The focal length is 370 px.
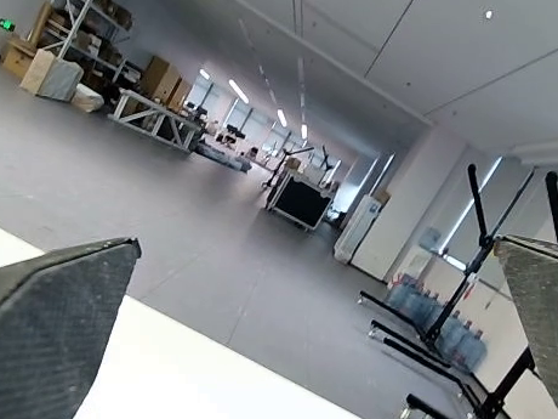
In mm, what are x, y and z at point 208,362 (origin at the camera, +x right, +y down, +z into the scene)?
(-80, 175, 420)

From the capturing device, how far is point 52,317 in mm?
67

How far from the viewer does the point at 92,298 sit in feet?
0.267

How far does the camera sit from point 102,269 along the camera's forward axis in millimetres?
86

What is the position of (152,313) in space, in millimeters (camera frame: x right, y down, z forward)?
(-153, 127, 454)

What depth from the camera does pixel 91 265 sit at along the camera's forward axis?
0.081 metres

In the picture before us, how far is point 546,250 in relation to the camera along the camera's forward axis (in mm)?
74

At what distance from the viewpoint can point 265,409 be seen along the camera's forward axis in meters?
0.393

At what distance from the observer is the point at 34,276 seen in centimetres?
6.4

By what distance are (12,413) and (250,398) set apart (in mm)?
382

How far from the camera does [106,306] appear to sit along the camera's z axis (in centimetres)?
8.8

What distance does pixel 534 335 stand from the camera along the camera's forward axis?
0.081 meters

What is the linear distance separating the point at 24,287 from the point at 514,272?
10.3 centimetres

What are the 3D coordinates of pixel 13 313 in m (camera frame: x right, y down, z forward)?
(-0.039, 0.016, 0.058)
